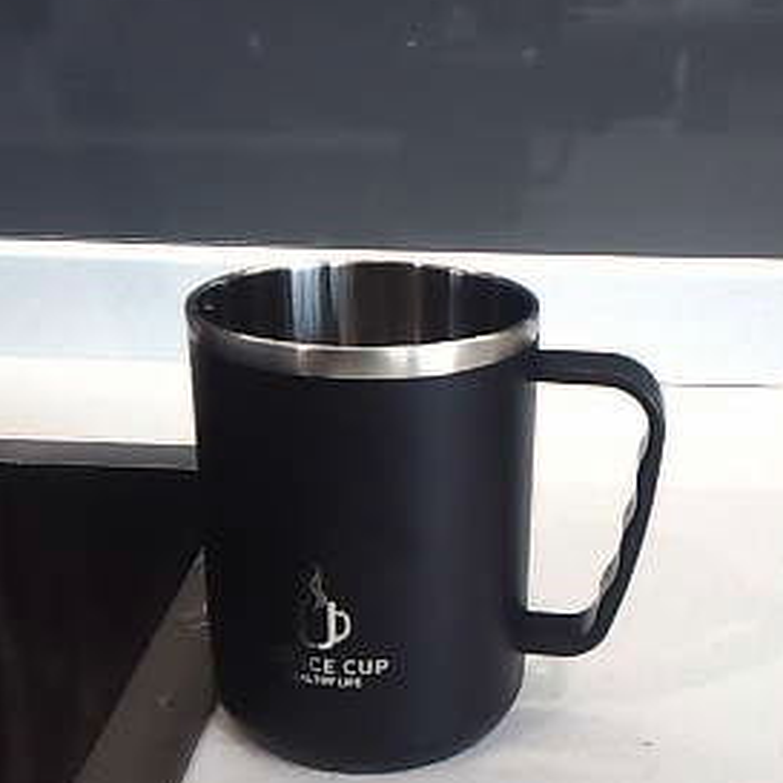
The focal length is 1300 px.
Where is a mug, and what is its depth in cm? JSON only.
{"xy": [368, 385], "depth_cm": 27.7}
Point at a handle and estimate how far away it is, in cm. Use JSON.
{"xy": [557, 635], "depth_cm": 33.7}
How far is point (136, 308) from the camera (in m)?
0.61
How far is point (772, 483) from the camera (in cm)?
49.8
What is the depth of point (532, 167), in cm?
59.0
